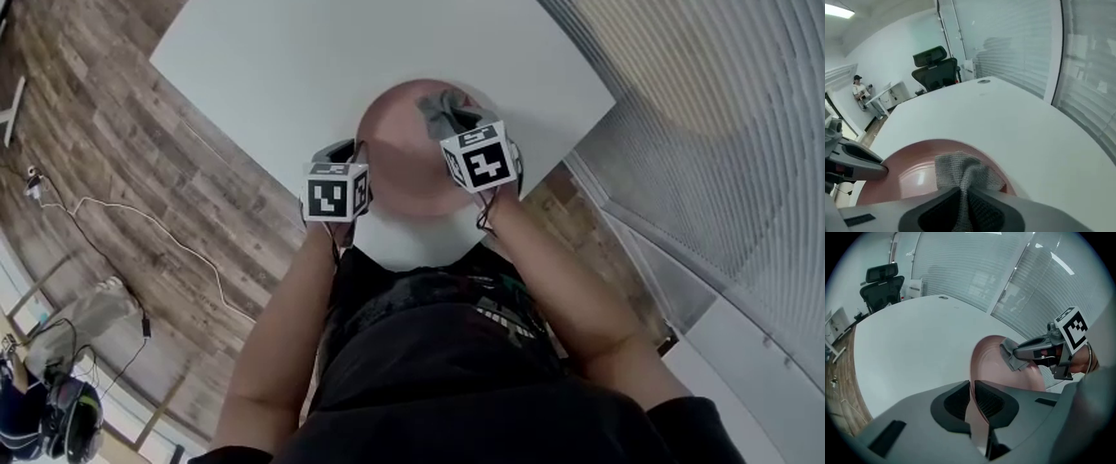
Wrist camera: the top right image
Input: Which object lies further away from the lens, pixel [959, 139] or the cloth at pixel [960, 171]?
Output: Pixel [959, 139]
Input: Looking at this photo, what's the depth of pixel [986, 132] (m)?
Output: Approximately 0.208 m
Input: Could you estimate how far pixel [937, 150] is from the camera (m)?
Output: Approximately 0.161 m
